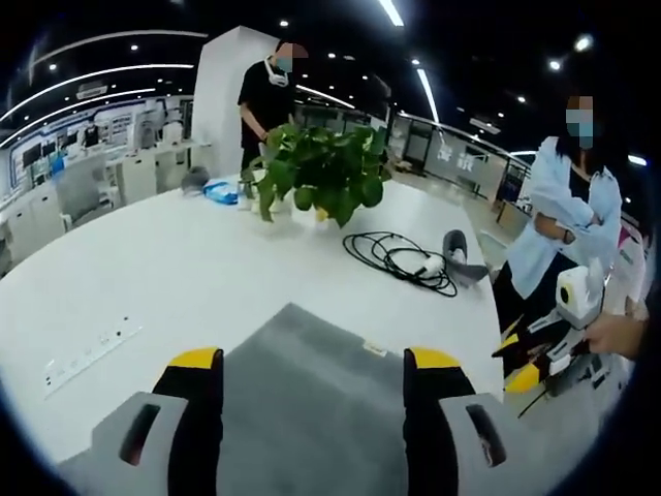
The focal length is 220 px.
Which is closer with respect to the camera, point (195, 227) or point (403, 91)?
point (195, 227)

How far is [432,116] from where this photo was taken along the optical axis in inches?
186.72

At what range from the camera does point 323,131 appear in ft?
1.515

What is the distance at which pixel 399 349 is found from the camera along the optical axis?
0.313 metres

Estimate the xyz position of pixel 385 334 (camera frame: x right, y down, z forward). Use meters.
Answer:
(0.108, 0.138, 0.339)

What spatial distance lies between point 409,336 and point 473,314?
21.0 centimetres

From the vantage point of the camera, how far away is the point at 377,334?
0.337m

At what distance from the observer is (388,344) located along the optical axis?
320mm

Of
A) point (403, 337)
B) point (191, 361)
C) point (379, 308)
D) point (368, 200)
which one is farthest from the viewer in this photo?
point (368, 200)

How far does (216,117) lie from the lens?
233.0cm

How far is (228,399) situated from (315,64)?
18.134 ft

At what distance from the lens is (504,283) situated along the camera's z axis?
0.594 meters

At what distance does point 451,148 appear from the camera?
4937 millimetres

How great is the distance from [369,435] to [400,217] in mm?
778

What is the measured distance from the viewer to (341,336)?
12.76 inches

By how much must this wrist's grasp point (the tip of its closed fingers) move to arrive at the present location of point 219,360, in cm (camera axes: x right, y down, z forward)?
(-4.7, 0.2, -3.6)

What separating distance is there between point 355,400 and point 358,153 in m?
0.487

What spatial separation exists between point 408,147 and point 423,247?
244.27 inches

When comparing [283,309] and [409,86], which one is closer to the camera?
[283,309]

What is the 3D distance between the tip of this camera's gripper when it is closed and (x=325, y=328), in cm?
22.2

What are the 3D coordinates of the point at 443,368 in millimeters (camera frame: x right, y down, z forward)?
(47, 45, 66)

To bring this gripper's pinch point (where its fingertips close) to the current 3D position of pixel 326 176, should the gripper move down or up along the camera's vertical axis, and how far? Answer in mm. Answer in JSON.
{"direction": "up", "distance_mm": 223}

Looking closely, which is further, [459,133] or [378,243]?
[459,133]

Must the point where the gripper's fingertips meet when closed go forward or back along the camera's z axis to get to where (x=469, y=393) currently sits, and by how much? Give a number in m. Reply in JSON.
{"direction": "back", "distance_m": 0.076}

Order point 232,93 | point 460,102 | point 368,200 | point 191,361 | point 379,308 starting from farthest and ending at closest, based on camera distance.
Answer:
point 460,102 > point 232,93 > point 368,200 > point 379,308 > point 191,361

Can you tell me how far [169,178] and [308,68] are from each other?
3815mm

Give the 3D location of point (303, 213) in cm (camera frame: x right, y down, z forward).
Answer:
(-5.6, -11.8, 66.3)
